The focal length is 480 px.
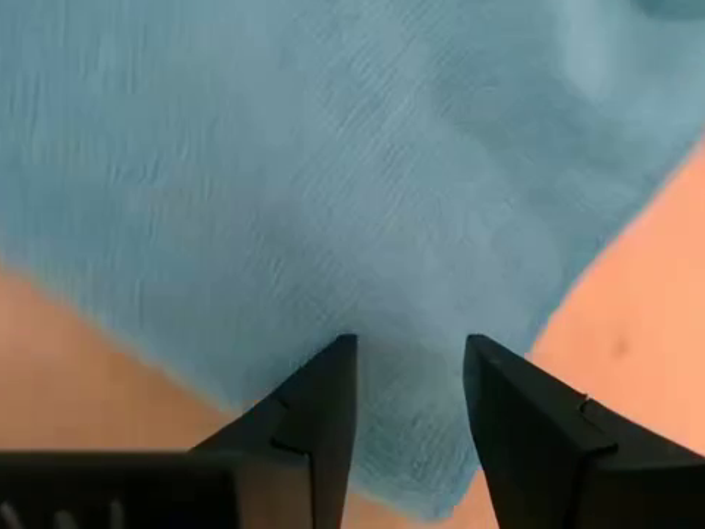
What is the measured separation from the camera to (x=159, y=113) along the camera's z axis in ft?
0.342

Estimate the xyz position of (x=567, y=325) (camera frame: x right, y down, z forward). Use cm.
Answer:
(6.6, 1.9, 14.3)

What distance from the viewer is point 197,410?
0.344 ft

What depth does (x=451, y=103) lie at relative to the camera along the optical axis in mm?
131

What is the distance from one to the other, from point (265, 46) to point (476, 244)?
0.074 meters

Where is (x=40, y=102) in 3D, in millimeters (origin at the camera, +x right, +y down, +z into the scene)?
(-63, -33, 97)

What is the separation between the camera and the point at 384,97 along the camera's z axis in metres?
0.124

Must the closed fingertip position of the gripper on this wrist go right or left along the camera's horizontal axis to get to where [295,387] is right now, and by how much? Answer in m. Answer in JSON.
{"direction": "left", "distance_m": 0.022}

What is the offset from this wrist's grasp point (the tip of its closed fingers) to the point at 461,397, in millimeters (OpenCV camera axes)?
(17, 16, 19)

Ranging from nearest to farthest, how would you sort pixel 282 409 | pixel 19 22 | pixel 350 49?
pixel 282 409 → pixel 19 22 → pixel 350 49

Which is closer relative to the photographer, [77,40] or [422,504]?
[77,40]

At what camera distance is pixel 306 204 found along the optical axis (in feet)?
0.378

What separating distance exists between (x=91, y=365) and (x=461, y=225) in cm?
9.5

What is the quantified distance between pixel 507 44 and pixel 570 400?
0.363 feet

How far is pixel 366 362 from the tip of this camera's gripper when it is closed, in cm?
1.4

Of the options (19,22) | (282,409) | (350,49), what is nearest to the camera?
(282,409)

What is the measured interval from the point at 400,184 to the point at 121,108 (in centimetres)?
6.7

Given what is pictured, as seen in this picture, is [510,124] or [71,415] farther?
[510,124]

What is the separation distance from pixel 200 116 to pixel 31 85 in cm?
3.2

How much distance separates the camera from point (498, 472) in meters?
0.079

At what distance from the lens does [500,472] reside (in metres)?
0.078

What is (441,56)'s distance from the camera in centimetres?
13.1

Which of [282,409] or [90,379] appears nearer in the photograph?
[282,409]

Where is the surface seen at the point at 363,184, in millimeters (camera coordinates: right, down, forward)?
(3, -20, 121)

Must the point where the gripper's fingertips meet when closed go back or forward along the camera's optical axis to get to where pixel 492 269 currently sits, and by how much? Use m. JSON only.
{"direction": "forward", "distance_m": 0.025}

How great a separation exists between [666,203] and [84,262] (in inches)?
6.98

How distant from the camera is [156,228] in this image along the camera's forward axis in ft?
0.338
